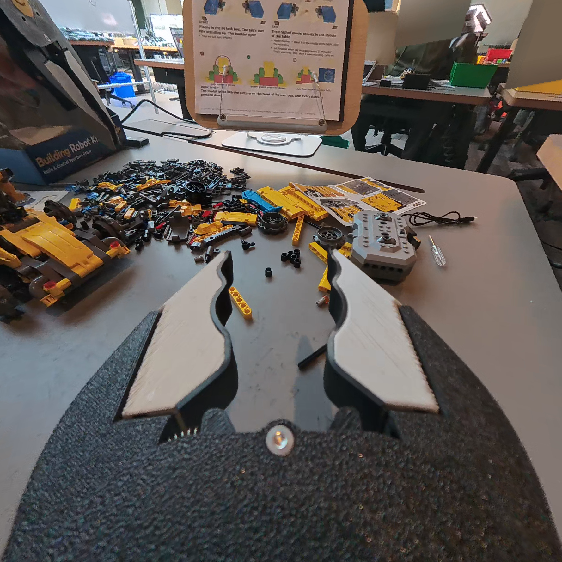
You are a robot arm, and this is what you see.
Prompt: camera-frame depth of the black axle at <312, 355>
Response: ~201 millimetres

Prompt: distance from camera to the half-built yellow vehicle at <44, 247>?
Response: ~221 millimetres

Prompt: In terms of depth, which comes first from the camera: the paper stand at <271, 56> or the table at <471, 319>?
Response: the table

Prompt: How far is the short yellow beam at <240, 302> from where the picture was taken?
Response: ~235 millimetres

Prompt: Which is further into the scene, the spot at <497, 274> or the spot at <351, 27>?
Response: the spot at <351, 27>

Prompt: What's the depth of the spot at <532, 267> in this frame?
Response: ~299 millimetres

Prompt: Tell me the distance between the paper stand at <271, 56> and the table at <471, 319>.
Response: ~551 millimetres

